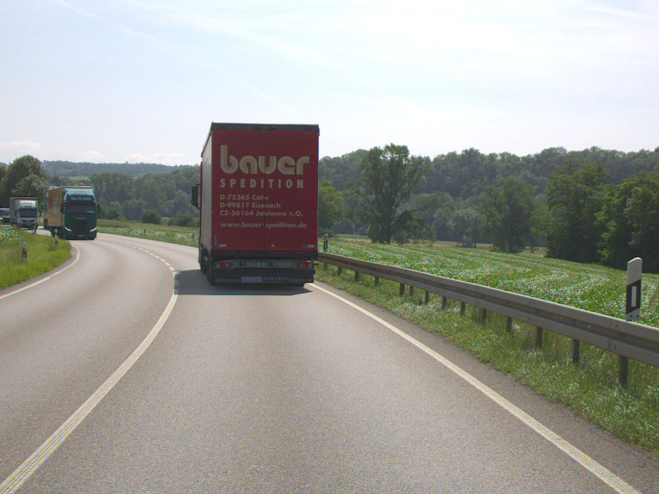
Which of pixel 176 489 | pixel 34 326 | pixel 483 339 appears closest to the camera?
pixel 176 489

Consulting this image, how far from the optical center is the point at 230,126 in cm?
3519

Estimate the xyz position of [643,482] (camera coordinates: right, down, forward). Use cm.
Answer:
(192, 143, 934)

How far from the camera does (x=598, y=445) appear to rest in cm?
1085

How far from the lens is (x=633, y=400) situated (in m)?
12.4

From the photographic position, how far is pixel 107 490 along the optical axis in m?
8.96

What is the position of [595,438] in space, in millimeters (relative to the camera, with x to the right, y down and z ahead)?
(1949, 1396, 11199)

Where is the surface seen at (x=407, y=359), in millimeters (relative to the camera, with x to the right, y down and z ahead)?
(892, 1284, 17606)

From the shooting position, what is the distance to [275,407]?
12937mm

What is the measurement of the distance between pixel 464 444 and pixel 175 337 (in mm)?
10190

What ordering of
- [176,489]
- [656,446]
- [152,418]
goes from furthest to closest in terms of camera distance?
[152,418], [656,446], [176,489]

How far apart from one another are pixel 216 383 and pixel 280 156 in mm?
20839

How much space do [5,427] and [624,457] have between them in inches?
180

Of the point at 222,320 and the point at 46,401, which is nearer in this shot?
the point at 46,401

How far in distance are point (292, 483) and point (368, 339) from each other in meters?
11.4

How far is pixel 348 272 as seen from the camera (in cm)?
4257

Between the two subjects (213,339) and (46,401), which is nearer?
(46,401)

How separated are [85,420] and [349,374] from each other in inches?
171

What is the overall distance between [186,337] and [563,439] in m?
10.1

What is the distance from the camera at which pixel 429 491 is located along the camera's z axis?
896cm

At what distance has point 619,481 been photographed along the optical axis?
9380 millimetres

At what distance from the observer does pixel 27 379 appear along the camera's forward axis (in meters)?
15.1

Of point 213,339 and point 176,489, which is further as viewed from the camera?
point 213,339
